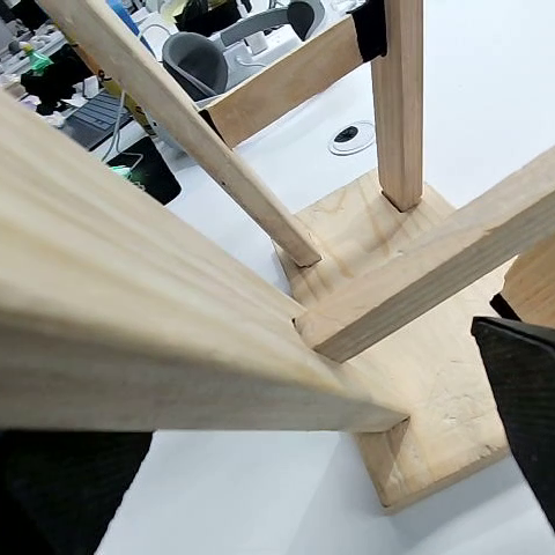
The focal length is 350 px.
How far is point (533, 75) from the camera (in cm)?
31.0
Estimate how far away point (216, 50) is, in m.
0.420
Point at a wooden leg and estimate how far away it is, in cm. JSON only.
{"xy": [394, 72], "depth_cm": 18.3}
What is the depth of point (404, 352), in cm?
17.9
